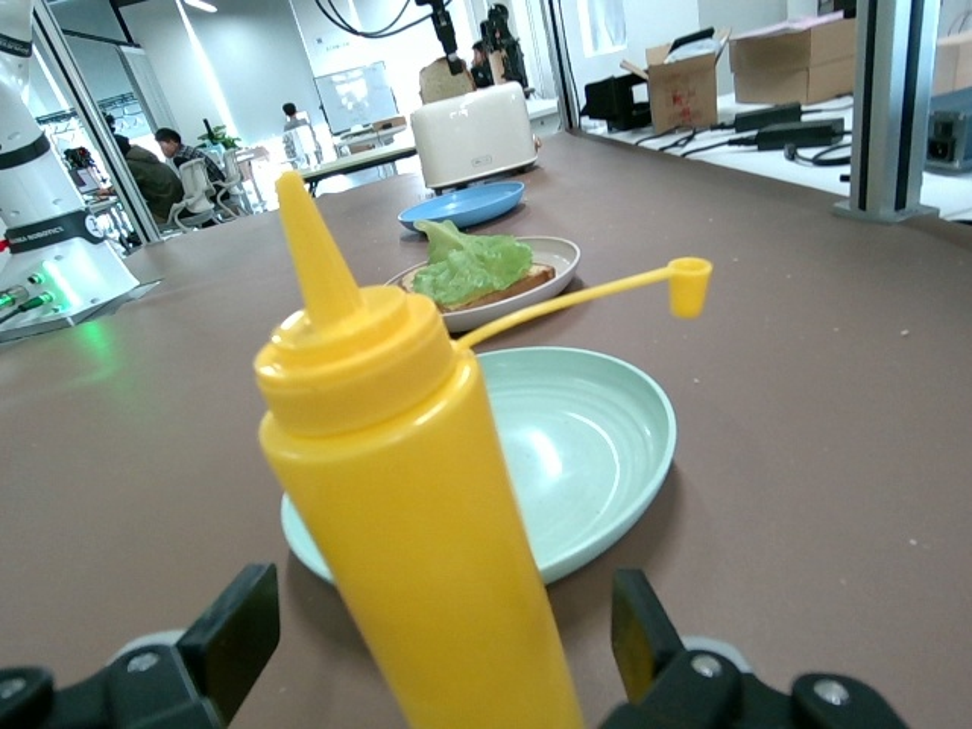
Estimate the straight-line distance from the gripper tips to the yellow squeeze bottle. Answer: 79 mm.
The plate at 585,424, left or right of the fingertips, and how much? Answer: Right: 64 mm.
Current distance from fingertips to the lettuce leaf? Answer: 388 mm.
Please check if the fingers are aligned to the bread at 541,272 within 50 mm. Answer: Nope.
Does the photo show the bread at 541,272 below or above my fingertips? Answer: Above.
